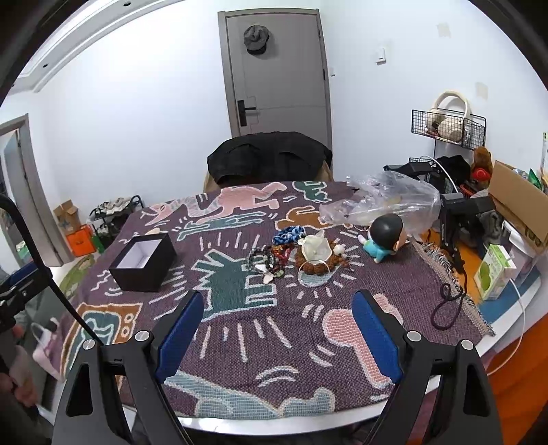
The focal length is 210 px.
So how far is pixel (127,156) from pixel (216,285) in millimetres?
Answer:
1915 mm.
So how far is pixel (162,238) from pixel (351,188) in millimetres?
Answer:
527 mm.
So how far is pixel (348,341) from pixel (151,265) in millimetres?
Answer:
337 mm.
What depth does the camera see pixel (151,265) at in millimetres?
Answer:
325 mm.
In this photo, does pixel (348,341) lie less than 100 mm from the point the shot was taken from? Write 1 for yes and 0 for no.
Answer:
0
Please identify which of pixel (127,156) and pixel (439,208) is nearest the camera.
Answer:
Pixel (439,208).
